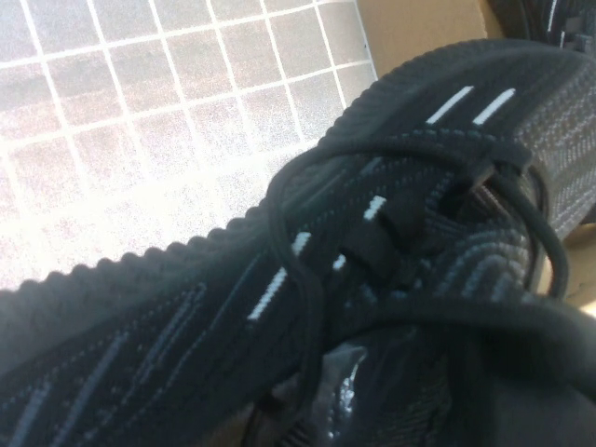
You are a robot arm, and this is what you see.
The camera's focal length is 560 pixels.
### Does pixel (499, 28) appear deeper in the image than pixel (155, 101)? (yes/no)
yes

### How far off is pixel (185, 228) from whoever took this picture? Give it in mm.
approx. 386 mm

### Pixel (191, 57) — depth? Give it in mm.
approx. 392 mm

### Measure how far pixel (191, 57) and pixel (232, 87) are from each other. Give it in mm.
approx. 34 mm

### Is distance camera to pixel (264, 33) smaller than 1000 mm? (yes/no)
yes

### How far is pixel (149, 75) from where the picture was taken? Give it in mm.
approx. 381 mm

